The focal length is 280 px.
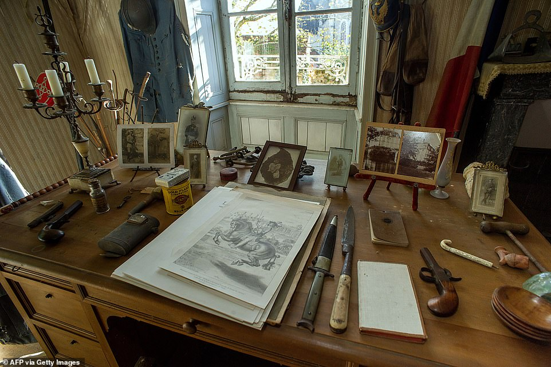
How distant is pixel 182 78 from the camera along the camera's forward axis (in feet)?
8.02

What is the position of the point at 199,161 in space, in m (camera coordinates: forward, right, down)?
(1.12, -0.31, -0.09)

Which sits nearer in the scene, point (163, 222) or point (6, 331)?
point (163, 222)

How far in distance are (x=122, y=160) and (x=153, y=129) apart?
0.70 ft

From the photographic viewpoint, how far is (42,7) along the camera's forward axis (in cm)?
230

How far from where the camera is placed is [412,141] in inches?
35.4

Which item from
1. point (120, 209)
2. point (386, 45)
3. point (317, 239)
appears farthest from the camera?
point (386, 45)

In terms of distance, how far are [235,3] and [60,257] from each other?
2791mm

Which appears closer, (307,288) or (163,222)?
(307,288)

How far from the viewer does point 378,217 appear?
0.86 m

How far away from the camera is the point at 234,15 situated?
2764 millimetres

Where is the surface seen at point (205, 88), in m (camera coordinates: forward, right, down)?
(2.77, -0.70, -0.96)

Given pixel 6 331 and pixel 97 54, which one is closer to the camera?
pixel 6 331

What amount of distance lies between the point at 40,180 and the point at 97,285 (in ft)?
8.46

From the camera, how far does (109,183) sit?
3.87 ft

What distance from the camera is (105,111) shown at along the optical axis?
301 cm

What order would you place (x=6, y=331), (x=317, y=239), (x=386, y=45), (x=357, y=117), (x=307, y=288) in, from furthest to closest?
(x=357, y=117) → (x=386, y=45) → (x=6, y=331) → (x=317, y=239) → (x=307, y=288)

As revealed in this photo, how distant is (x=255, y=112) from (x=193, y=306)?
8.95ft

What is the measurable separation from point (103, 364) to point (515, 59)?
2513 mm

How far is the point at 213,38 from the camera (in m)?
2.79

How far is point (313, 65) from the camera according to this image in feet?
8.96

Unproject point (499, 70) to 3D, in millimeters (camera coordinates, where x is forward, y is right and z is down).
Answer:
(1553, 1262, -635)

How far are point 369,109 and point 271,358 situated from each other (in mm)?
1976
